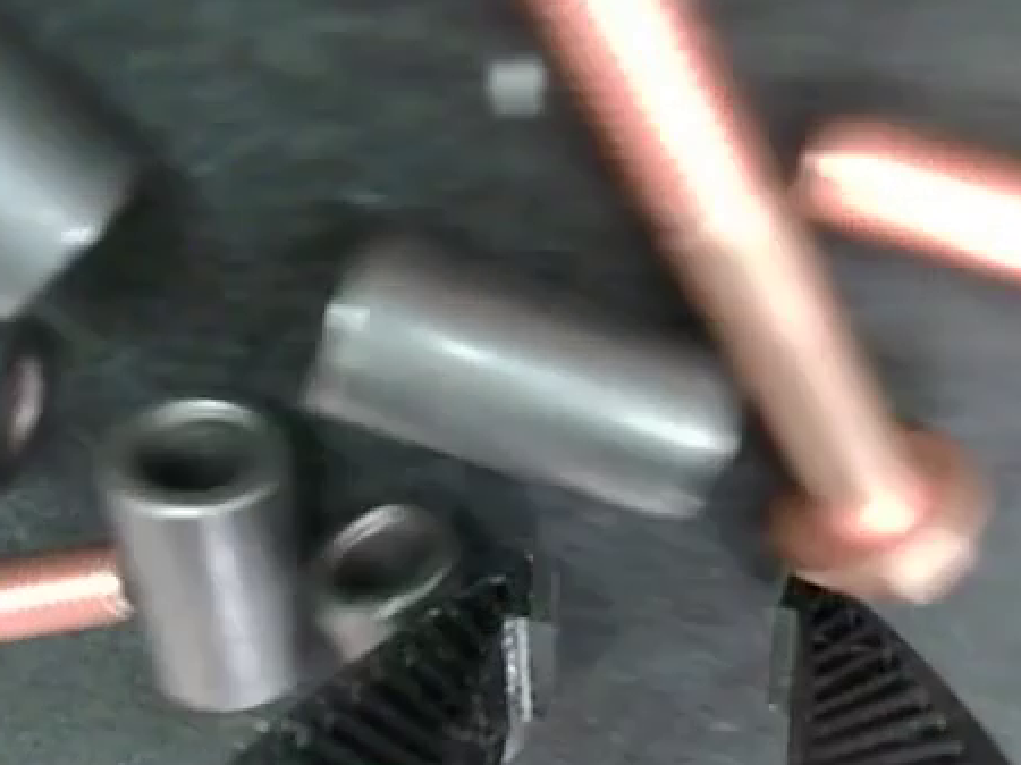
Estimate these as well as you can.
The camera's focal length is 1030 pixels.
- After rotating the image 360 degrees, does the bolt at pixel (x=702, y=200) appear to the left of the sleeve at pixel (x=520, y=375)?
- no
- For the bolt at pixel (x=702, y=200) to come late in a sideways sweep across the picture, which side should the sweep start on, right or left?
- left
